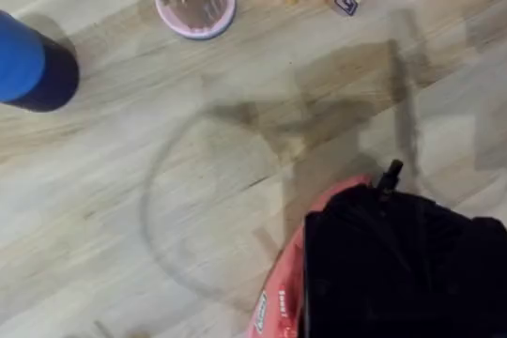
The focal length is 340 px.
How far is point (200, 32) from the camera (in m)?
0.356
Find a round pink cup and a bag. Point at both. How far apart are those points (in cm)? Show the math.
Round pink cup: pixel (195, 14), depth ≈ 32.9 cm
Bag: pixel (283, 291), depth ≈ 30.4 cm
Offset in the image plane ≈ 27.1 cm
Depth offset = 32.9 − 30.4 = 2.5 cm
Total distance = √(offset in the image plane² + depth offset²) = √(27.1² + 2.5²) = 27.2 cm
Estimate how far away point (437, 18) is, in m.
0.394
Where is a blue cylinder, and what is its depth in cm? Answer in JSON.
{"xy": [28, 69], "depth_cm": 28.8}
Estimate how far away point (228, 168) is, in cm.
37.2
